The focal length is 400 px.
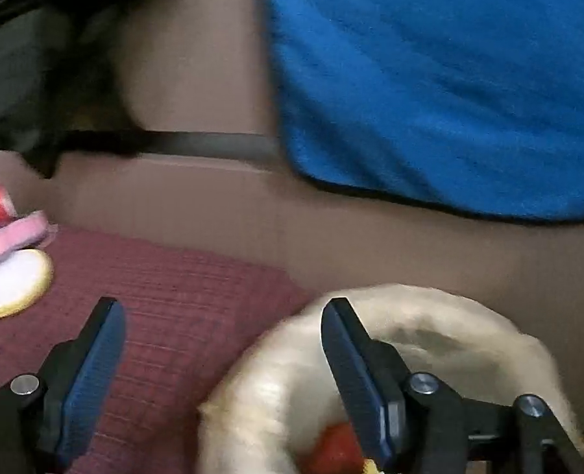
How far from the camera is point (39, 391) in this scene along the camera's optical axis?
0.216ft

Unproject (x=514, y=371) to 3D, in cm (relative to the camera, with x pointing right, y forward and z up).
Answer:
(16.7, 24.9, -10.0)

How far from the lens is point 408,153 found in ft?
0.820

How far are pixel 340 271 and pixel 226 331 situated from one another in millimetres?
109

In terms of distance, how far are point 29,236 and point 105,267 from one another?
11.0 centimetres

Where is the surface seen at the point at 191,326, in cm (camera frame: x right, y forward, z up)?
(-7.7, 30.0, -7.1)

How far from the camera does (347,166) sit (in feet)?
0.901

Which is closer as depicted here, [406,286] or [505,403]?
[505,403]

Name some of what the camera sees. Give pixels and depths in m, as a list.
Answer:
- translucent trash bag (290, 443): 0.245 m

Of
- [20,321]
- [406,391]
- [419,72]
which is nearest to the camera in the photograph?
[406,391]

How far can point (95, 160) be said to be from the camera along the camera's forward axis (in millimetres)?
364

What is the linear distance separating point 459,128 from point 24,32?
14.55 inches

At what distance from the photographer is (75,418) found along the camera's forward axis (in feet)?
0.221

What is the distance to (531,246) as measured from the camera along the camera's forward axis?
0.273 m

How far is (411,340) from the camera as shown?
0.307 metres

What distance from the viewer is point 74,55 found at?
0.718ft

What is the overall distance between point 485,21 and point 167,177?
0.947 ft

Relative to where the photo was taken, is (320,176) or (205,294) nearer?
(320,176)
